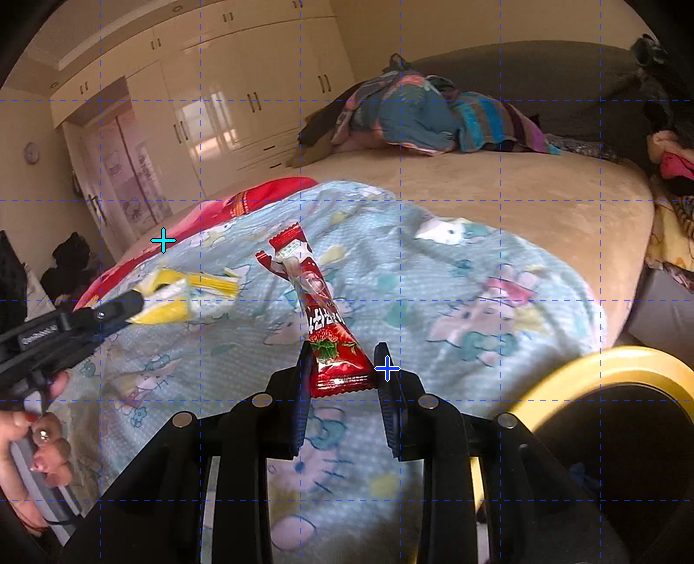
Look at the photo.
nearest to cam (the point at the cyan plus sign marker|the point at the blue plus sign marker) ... point at the blue plus sign marker
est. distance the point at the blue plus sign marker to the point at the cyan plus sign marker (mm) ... 938
